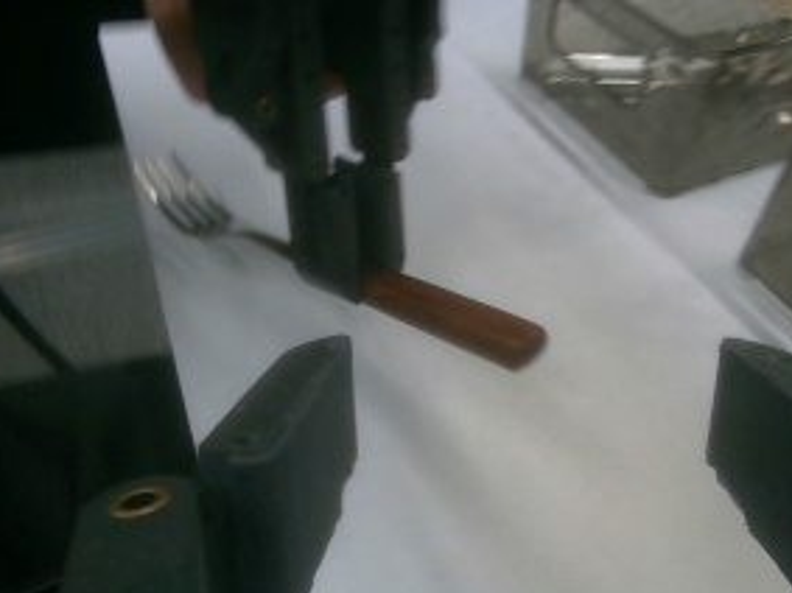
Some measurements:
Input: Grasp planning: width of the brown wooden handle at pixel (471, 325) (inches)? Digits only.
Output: 0.5
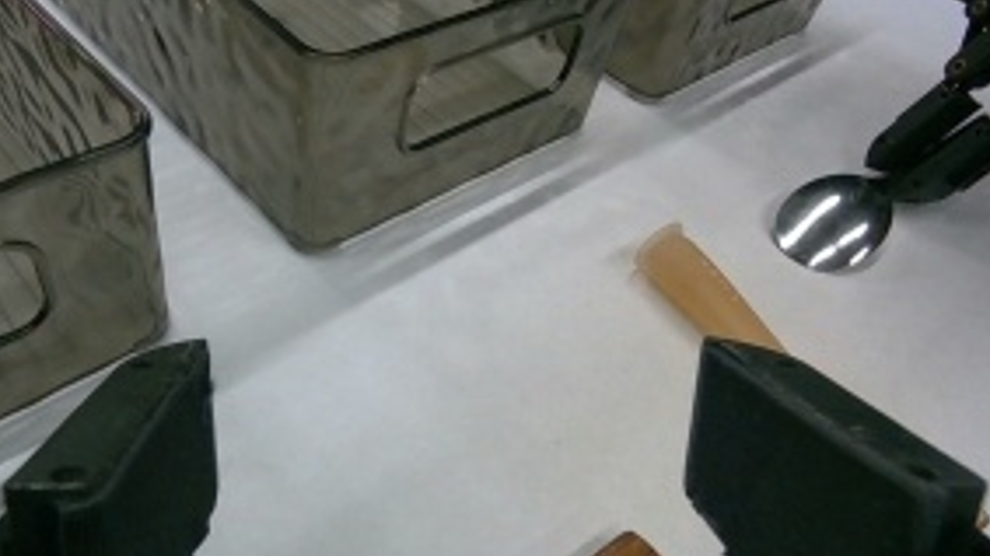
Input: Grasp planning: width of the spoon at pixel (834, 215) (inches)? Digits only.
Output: 1.7
